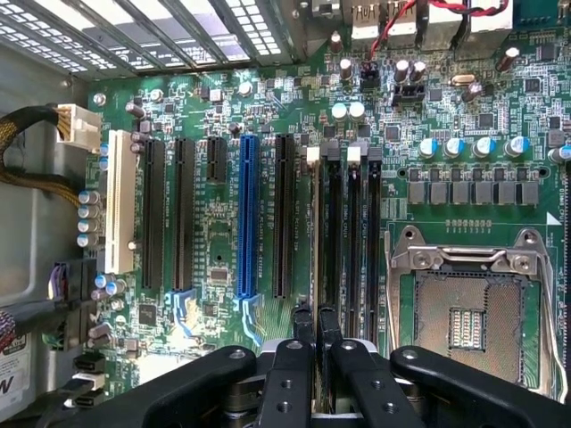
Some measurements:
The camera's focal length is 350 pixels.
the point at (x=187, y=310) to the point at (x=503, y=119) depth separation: 3.6 cm
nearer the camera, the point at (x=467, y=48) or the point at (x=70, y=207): the point at (x=467, y=48)
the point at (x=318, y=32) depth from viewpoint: 19.2 cm
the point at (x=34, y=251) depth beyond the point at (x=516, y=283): 3.3 cm
